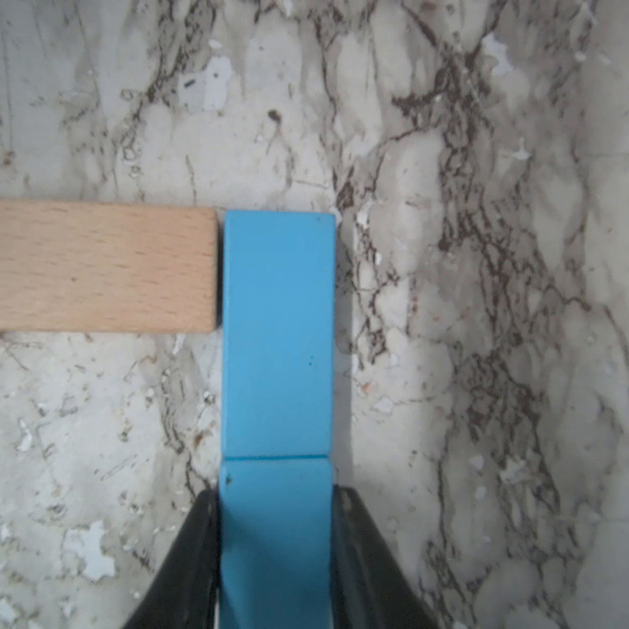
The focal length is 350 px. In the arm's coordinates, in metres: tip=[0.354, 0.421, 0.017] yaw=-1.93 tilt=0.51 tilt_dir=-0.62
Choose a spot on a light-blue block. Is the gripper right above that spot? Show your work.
Light-blue block: pixel (274, 492)
Where the gripper would land: (270, 513)
Error right in the picture ≈ 0.000 m
Error up in the picture ≈ 0.009 m
Picture right, in the arm's axes = (cos(yaw), sin(yaw)) = (cos(-1.93), sin(-1.93)) = (-0.352, -0.936)
Picture up, in the arm's axes = (-sin(yaw), cos(yaw)) = (0.936, -0.352)
Move = error right · picture right + error up · picture up = 0.000 · (-0.352, -0.936) + 0.009 · (0.936, -0.352) = (0.008, -0.003) m
Target = tip + move = (0.354, 0.421) + (0.008, -0.003) = (0.362, 0.418) m
Distance to move = √(0.008² + (-0.003)²) = 0.009 m
Lined up (within 0.02 m)? 0.009 < 0.02, so yes
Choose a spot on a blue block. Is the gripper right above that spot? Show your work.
Blue block: pixel (278, 245)
Where the gripper would land: (270, 513)
Error right in the picture ≈ 0.001 m
Error up in the picture ≈ 0.066 m
Picture right, in the arm's axes = (cos(yaw), sin(yaw)) = (cos(-1.93), sin(-1.93)) = (-0.352, -0.936)
Picture up, in the arm's axes = (-sin(yaw), cos(yaw)) = (0.936, -0.352)
Move = error right · picture right + error up · picture up = 0.001 · (-0.352, -0.936) + 0.066 · (0.936, -0.352) = (0.061, -0.024) m
Target = tip + move = (0.354, 0.421) + (0.061, -0.024) = (0.415, 0.397) m
Distance to move = √(0.061² + (-0.024)²) = 0.066 m
Lined up (within 0.02 m)? 0.066 ≥ 0.02, so no
